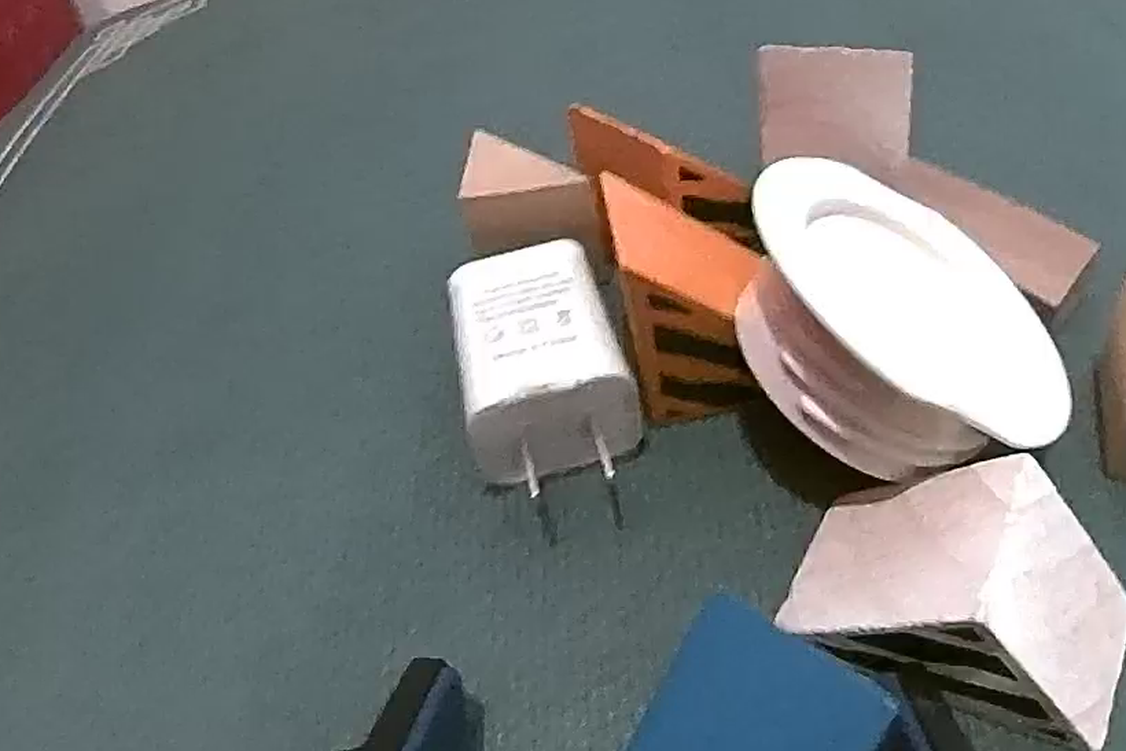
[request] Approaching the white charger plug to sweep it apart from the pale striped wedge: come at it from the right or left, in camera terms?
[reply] right
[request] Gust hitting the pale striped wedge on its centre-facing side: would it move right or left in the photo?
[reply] right
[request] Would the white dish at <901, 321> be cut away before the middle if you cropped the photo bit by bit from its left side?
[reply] no
